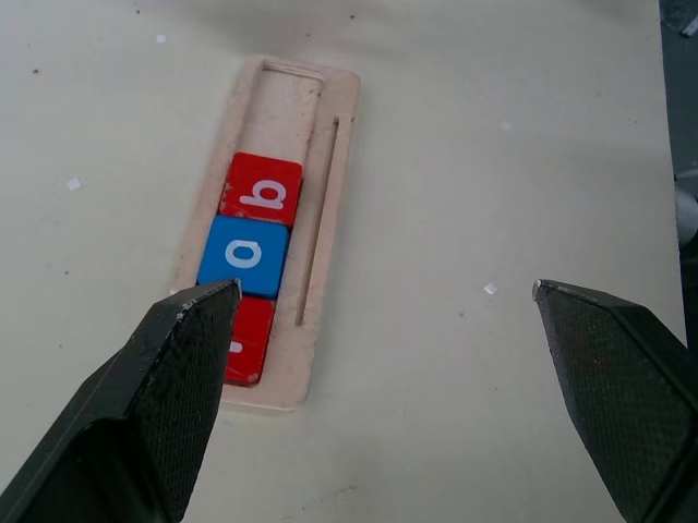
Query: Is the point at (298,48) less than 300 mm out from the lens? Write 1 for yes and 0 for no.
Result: 1
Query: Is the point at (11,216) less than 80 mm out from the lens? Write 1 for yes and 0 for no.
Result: 0
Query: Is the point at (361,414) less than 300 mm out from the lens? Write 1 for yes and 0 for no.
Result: 1
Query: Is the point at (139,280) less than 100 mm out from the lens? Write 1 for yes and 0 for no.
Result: 0
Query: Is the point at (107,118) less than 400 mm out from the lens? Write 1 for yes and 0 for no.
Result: 1
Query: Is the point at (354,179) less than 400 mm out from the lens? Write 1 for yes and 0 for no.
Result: 1
